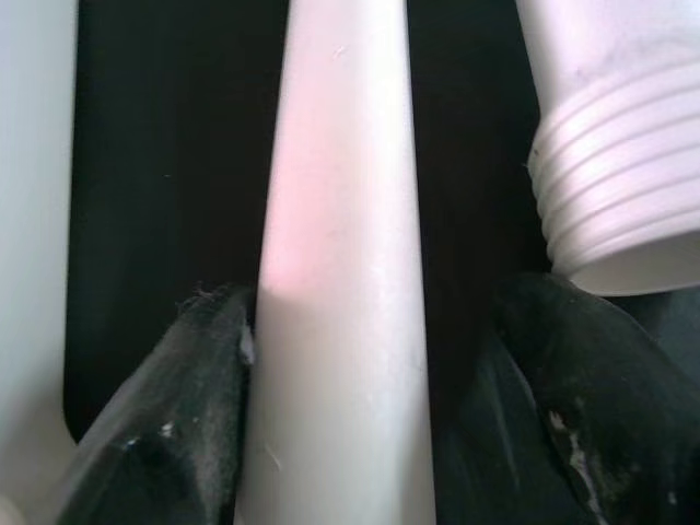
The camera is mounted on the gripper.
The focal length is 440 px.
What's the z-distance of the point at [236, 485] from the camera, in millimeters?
73 millimeters
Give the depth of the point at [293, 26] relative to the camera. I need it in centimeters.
10.7 centimeters
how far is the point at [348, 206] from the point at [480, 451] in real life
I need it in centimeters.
6.1 centimeters
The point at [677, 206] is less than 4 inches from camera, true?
yes
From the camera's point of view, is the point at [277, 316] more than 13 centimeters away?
no
